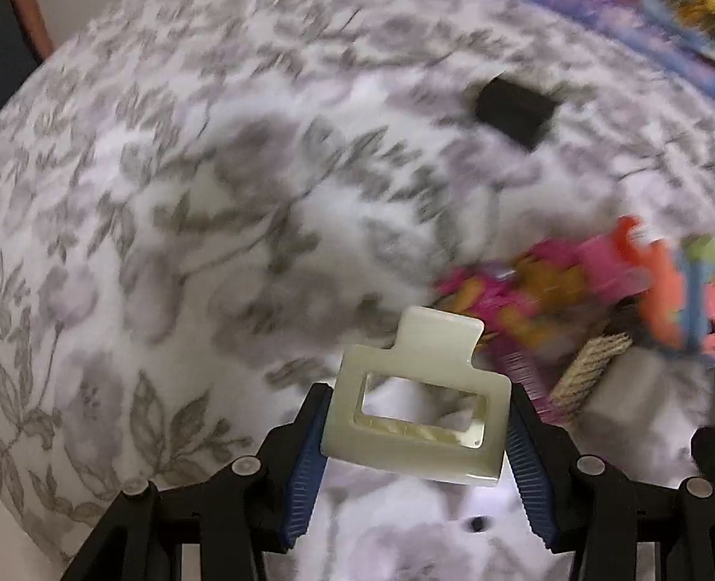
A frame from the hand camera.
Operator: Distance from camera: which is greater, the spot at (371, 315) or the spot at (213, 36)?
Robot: the spot at (213, 36)
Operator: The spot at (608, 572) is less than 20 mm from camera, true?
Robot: no
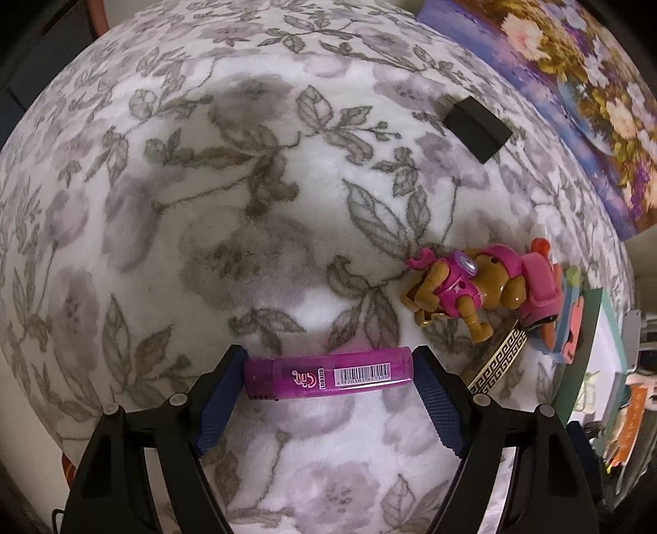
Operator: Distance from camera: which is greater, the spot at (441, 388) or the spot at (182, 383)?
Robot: the spot at (182, 383)
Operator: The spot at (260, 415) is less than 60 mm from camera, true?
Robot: no
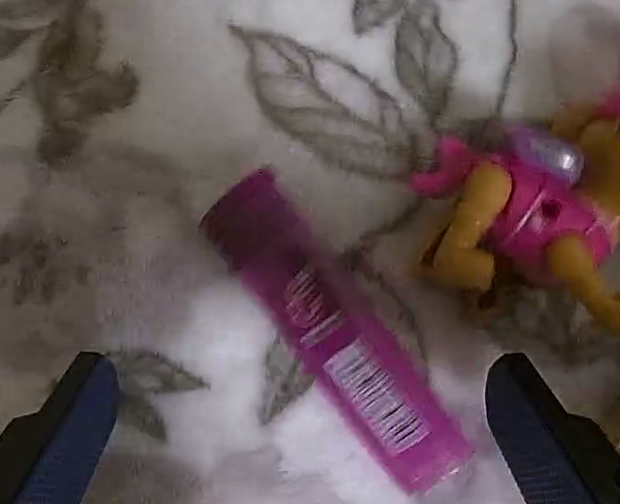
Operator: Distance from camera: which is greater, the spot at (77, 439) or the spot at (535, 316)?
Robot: the spot at (535, 316)
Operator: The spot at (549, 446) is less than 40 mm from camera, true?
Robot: no
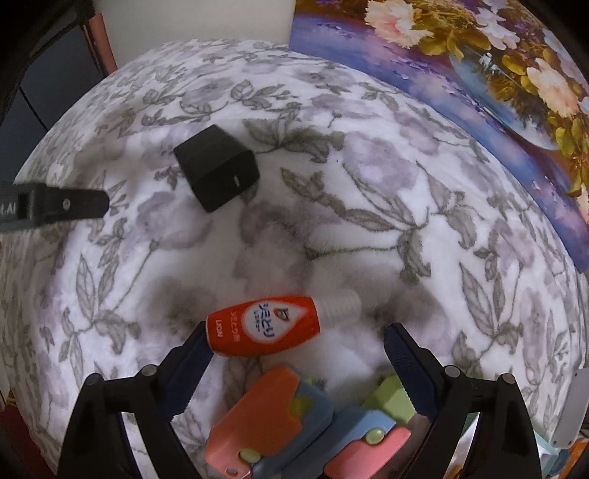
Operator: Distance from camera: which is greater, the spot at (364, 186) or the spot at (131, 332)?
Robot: the spot at (364, 186)
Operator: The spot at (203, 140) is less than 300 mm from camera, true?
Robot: yes
